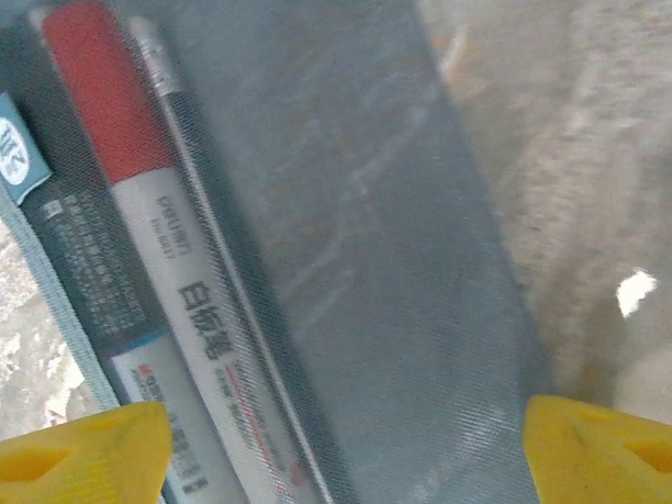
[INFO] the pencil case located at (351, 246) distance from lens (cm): 10
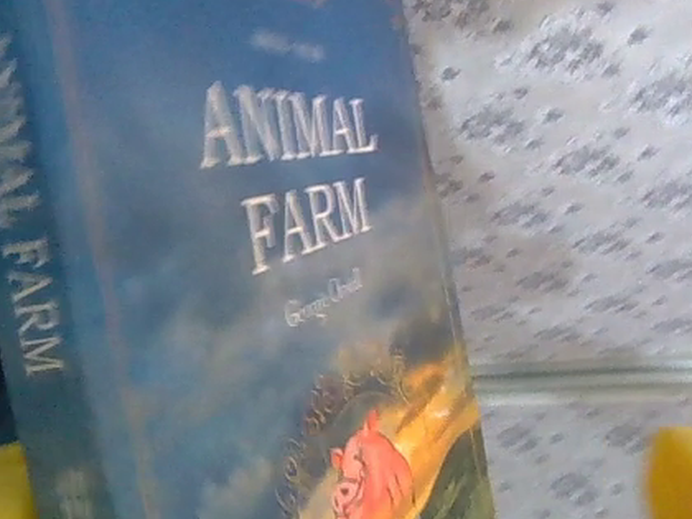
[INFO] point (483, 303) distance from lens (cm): 74
